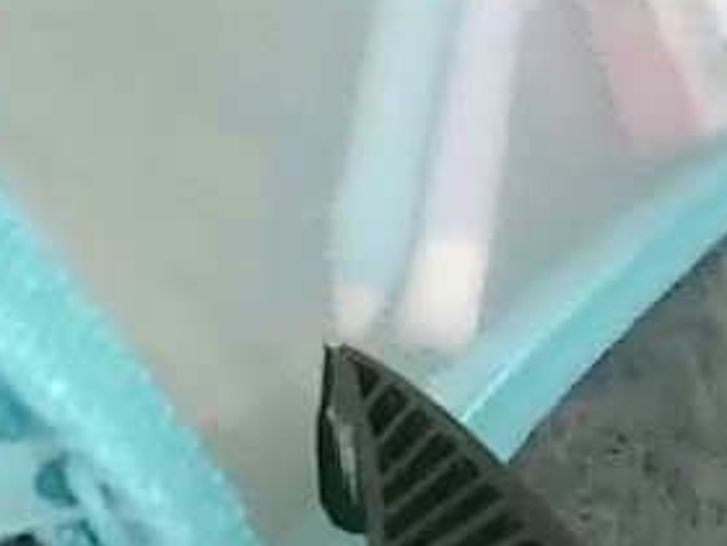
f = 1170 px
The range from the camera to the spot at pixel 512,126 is 21.0 cm.
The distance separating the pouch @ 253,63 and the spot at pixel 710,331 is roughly 10.6 cm.
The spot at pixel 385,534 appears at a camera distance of 10.7 cm.
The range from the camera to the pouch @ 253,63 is 19.7 cm.
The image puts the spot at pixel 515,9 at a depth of 21.1 cm.
